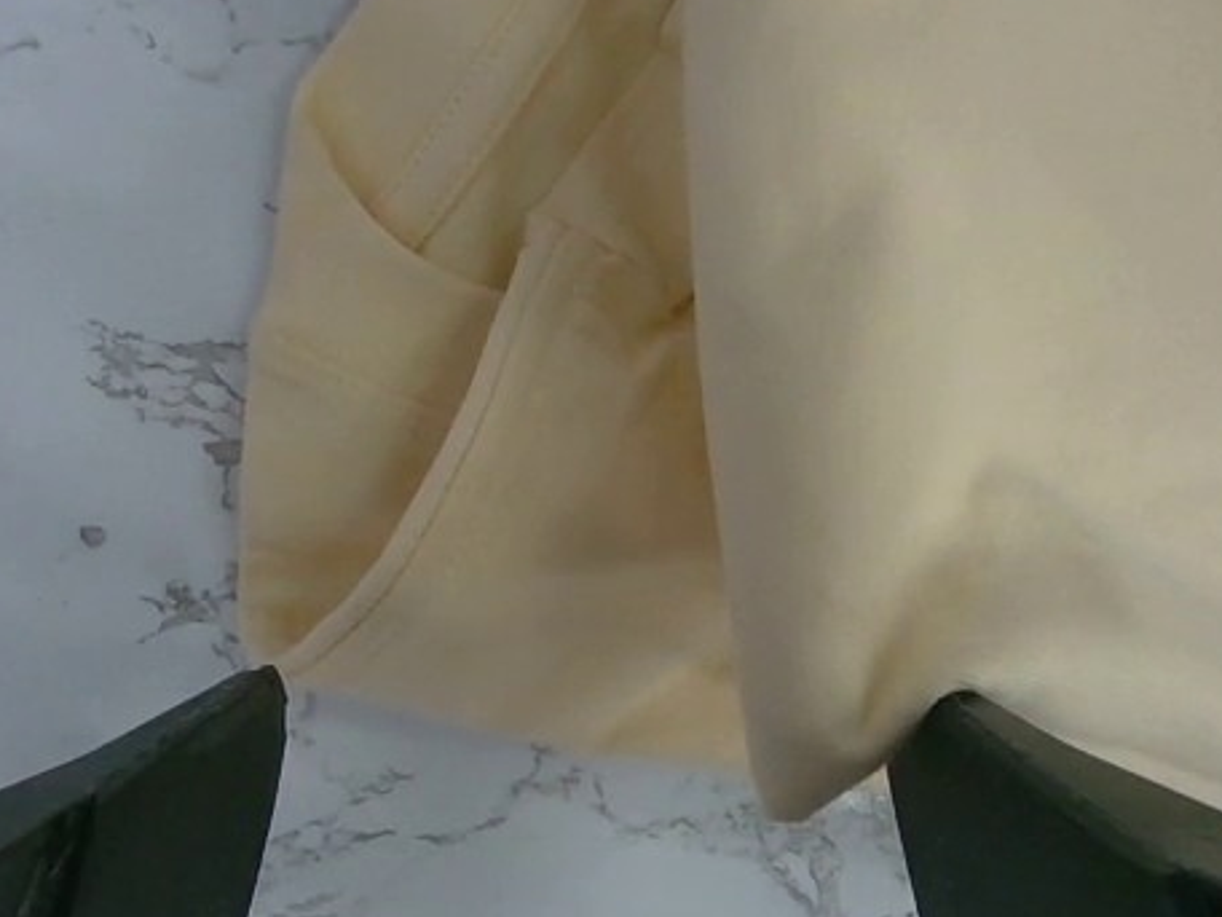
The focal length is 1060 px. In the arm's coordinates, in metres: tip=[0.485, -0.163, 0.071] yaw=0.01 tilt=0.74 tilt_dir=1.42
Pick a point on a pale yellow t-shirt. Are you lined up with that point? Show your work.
Pale yellow t-shirt: pixel (1051, 248)
Going straight down, the gripper lands at: (544, 625)
Error right in the image ≈ 0.071 m
Error up in the image ≈ 0.063 m
Image right, in the arm's axes = (cos(yaw), sin(yaw)) = (cos(0.01), sin(0.01)) = (1.000, 0.010)
Image up, in the arm's axes = (-sin(yaw), cos(yaw)) = (-0.010, 1.000)
Move = error right * image right + error up * image up = 0.071 * (1.000, 0.010) + 0.063 * (-0.010, 1.000) = (0.070, 0.064) m
New position = tip + move = (0.485, -0.163) + (0.070, 0.064) = (0.555, -0.099) m
Distance to move = sqrt(0.070^2 + 0.064^2) = 0.095 m
Lined up (within 0.02 m)? 0.095 >= 0.02, so no
